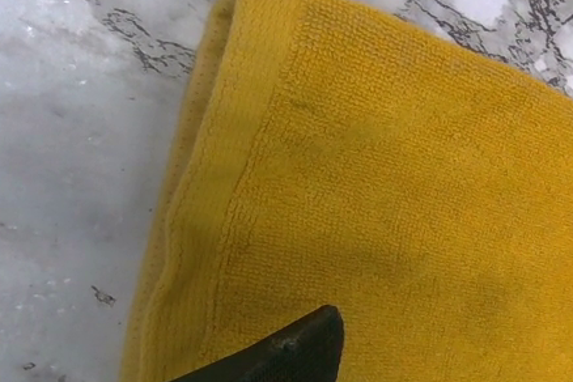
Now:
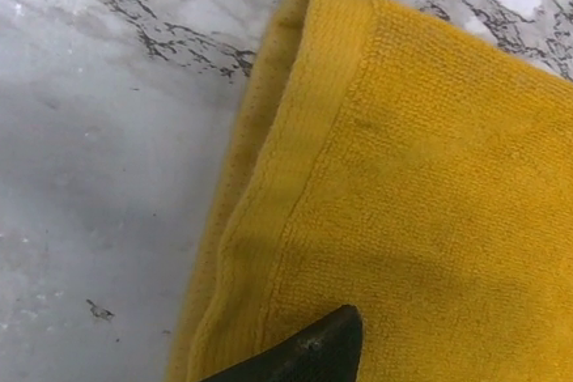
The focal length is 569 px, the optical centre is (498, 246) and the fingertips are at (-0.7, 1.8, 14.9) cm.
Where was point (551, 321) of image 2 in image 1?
[504, 296]
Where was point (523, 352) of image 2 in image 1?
[477, 327]
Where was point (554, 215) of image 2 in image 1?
[501, 194]
